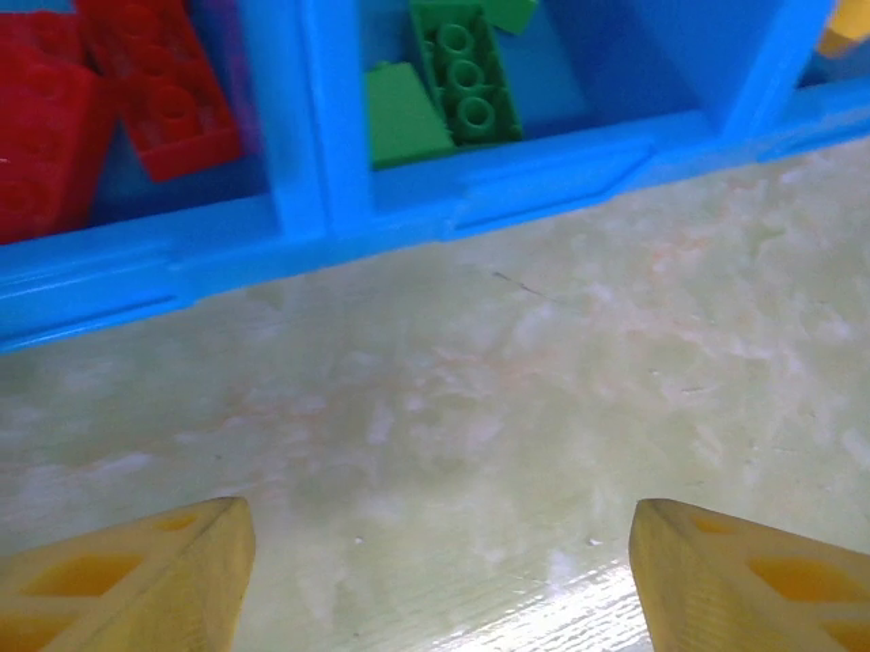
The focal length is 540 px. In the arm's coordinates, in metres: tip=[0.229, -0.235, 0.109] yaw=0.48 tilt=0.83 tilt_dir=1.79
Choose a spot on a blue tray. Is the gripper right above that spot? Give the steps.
Blue tray: at (639, 94)
Going straight down, the gripper lands at: (368, 485)
Error right in the image ≈ 0.096 m
Error up in the image ≈ 0.150 m
Image right, in the arm's axes = (cos(yaw), sin(yaw)) = (cos(0.48), sin(0.48)) = (0.887, 0.462)
Image up, in the arm's axes = (-sin(yaw), cos(yaw)) = (-0.462, 0.887)
Move = error right * image right + error up * image up = 0.096 * (0.887, 0.462) + 0.150 * (-0.462, 0.887) = (0.016, 0.177) m
Target = tip + move = (0.229, -0.235) + (0.016, 0.177) = (0.245, -0.058) m
Distance to move = sqrt(0.016^2 + 0.177^2) = 0.178 m
Lined up (within 0.02 m)? 0.178 >= 0.02, so no
